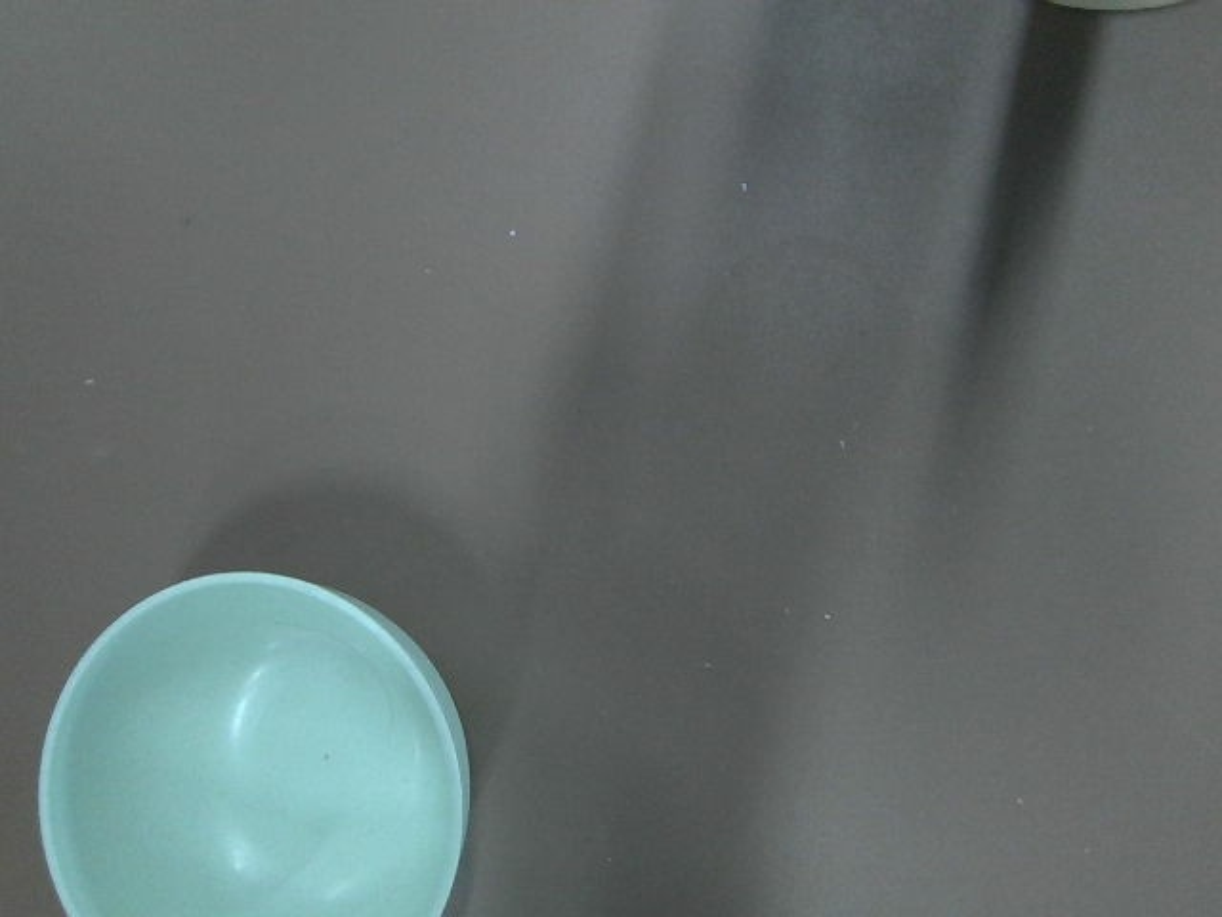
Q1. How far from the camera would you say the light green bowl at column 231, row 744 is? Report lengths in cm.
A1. 31.1 centimeters.

